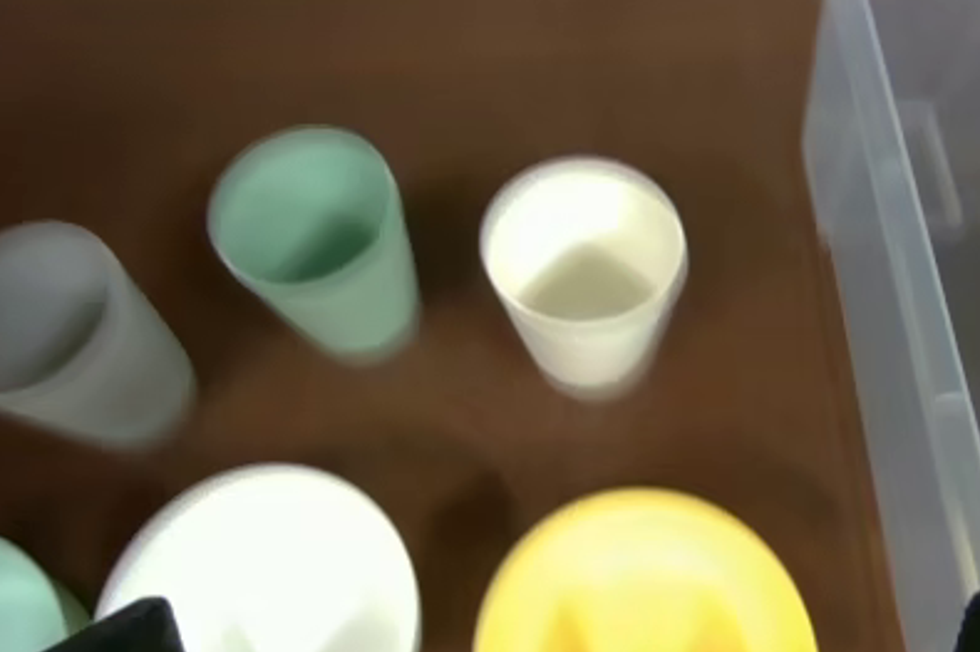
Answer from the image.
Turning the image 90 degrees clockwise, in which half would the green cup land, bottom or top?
Top.
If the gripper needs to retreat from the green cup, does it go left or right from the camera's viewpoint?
Right.
